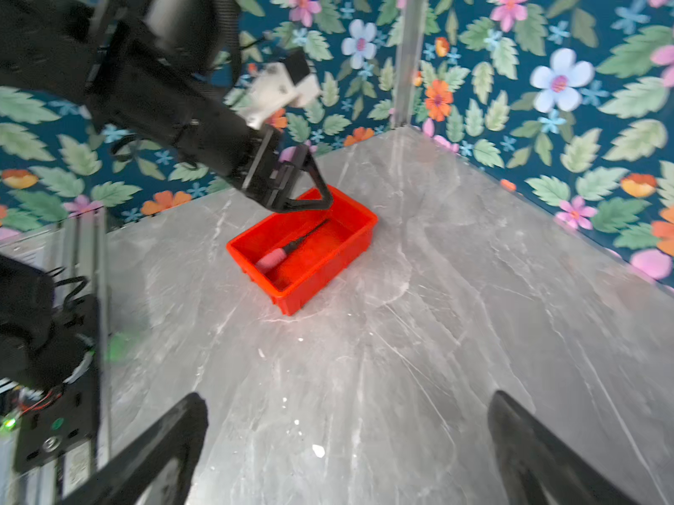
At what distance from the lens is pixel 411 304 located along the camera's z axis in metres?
0.419

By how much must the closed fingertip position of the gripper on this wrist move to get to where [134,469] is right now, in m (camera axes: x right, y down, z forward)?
(-0.050, 0.001, -0.026)

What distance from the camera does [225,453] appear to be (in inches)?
11.98

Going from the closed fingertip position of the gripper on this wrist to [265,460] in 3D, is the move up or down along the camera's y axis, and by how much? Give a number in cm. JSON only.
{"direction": "down", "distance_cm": 15.4}

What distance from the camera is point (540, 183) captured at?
1.776 ft

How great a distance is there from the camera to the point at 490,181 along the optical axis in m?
0.611

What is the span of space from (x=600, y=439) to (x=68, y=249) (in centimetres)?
80.1

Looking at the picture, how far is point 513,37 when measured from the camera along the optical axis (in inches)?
19.71

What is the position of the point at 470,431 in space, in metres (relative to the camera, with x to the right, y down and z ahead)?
(0.147, 0.183, 0.314)

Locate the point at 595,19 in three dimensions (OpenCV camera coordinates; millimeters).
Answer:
(372, -313, 402)

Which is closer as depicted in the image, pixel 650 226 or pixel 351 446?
pixel 351 446

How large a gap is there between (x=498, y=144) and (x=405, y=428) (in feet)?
1.789

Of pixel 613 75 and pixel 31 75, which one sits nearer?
pixel 31 75

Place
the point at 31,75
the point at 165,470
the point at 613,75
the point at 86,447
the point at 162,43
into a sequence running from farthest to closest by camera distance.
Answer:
1. the point at 613,75
2. the point at 86,447
3. the point at 162,43
4. the point at 31,75
5. the point at 165,470

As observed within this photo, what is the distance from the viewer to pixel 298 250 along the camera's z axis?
1.601 ft

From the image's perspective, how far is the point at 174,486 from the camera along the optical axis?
0.278 feet

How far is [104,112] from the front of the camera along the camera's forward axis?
7.92 inches

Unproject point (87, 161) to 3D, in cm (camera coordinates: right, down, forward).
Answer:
(-45.7, -15.6, 51.3)

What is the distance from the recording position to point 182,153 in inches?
9.54

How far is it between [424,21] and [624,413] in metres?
0.756

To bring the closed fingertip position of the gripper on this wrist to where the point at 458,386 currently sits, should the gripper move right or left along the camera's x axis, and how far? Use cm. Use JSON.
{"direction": "right", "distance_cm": 14.6}

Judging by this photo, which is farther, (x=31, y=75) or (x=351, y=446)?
(x=351, y=446)

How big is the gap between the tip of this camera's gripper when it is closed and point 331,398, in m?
0.266

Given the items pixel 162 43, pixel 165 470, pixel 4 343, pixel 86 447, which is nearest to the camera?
pixel 165 470

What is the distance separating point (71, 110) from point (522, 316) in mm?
764

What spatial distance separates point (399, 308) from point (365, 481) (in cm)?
19.8

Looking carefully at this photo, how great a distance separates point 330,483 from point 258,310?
0.217 meters
